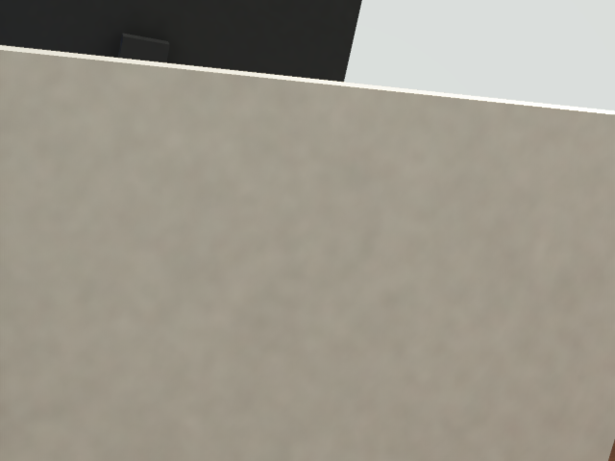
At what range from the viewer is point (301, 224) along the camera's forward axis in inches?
48.74

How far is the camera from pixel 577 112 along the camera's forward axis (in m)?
1.399

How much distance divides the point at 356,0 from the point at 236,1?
146mm

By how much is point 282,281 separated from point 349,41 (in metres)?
0.425

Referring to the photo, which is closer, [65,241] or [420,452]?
[65,241]

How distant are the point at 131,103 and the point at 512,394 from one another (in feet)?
2.121

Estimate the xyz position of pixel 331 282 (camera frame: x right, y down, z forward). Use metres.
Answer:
(0.024, 0.053, 1.285)

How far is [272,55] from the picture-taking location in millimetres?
1545

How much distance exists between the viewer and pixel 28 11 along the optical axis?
4.833ft

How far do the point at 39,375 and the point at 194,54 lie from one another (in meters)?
0.531

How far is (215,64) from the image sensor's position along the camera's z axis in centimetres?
153.5

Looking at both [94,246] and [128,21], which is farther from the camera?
[128,21]

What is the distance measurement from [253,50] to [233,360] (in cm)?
45.2

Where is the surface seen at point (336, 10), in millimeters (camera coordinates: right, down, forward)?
(36, -268, 1543)

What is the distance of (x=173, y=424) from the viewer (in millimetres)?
1235

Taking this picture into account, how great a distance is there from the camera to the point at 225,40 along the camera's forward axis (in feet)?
5.013

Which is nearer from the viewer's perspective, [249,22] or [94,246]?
[94,246]

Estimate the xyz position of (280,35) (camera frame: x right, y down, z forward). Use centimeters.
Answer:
(-3.3, -23.7, 153.9)

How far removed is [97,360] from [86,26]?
1.617 ft

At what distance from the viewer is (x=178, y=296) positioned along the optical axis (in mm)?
1186

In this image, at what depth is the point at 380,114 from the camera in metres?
1.246
